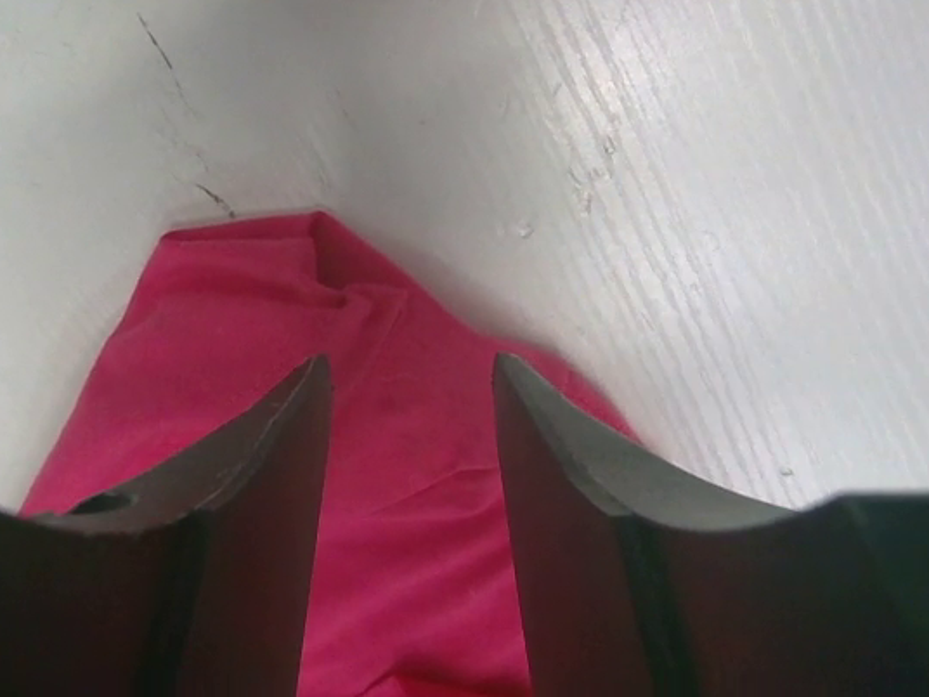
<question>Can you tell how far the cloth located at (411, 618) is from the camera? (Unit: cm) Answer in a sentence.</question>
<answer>The distance from the camera to the cloth located at (411, 618) is 23.1cm.</answer>
